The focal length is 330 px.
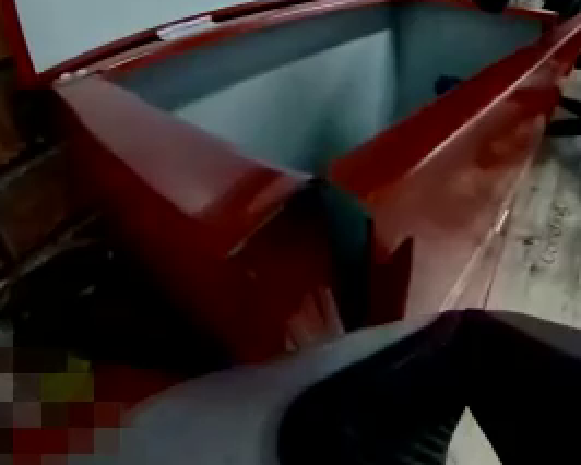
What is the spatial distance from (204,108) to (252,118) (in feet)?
0.144

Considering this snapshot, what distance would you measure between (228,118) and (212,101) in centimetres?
1.9

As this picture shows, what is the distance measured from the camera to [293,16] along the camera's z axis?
214 mm

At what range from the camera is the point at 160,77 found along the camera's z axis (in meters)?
0.203

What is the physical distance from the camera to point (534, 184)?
0.715m

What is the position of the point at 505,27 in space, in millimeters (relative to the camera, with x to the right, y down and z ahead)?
(186, -192, 220)

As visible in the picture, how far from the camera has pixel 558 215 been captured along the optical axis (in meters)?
0.629

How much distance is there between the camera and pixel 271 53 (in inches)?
9.66

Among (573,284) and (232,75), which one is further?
(573,284)

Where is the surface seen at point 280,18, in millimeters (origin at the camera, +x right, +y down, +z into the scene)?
(-18, -143, 208)

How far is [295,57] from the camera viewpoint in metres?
0.262

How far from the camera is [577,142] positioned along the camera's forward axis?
77.8 centimetres

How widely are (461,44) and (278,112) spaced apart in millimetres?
204

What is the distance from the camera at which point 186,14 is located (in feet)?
0.635

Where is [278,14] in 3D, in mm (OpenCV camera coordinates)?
(-20, -147, 209)

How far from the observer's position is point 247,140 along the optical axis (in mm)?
272

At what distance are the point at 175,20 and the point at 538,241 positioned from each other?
76.1 cm

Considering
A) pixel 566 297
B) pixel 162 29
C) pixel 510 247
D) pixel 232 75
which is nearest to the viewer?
pixel 162 29

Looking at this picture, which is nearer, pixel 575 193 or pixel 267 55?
pixel 267 55

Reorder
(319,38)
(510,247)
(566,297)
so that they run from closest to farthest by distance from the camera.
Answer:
(319,38) < (566,297) < (510,247)

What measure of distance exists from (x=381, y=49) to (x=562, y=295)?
0.590m

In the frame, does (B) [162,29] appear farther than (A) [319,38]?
No

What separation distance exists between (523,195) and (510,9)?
25.78 inches
